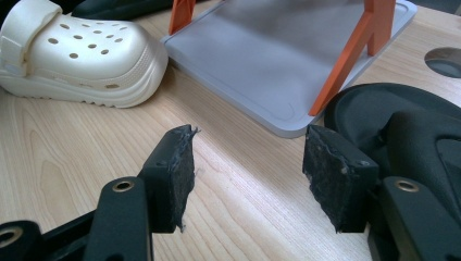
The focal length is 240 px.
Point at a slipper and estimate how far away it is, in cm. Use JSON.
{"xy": [74, 59], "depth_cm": 24.4}
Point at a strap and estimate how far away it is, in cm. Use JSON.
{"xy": [30, 14], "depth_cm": 24.1}
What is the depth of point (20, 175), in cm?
24.9
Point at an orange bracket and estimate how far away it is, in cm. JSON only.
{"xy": [182, 19], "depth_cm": 33.4}
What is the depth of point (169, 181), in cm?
7.1
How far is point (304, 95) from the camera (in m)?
0.238
